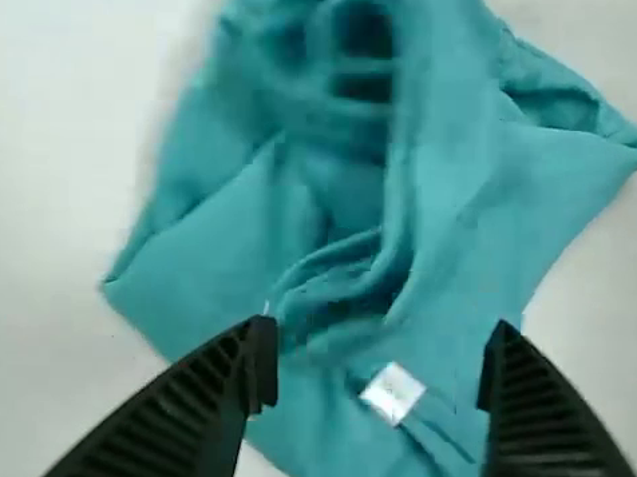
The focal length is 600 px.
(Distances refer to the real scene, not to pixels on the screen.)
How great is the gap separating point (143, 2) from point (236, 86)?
0.136 feet

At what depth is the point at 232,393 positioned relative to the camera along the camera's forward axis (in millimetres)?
106

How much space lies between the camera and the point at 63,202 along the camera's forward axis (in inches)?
9.00

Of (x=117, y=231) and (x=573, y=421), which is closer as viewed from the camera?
(x=573, y=421)

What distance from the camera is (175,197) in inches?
8.70

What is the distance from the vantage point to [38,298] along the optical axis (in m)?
0.240

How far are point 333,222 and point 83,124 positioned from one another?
0.098 meters

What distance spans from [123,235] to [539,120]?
6.13 inches

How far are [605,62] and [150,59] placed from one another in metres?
0.152

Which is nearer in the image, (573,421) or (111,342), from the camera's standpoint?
(573,421)

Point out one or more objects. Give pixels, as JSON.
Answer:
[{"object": "crumpled teal fabric shirt", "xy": [375, 198]}]

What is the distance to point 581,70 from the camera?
0.202 meters

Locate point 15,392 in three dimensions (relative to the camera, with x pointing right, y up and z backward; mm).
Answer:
(-128, -65, -252)

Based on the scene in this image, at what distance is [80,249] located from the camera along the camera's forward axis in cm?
23.3

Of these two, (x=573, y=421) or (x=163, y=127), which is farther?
(x=163, y=127)

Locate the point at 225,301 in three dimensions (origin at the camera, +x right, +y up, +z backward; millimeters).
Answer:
(-33, -23, -216)

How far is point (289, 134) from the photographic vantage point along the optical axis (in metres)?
0.208

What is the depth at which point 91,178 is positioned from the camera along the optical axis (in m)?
0.225
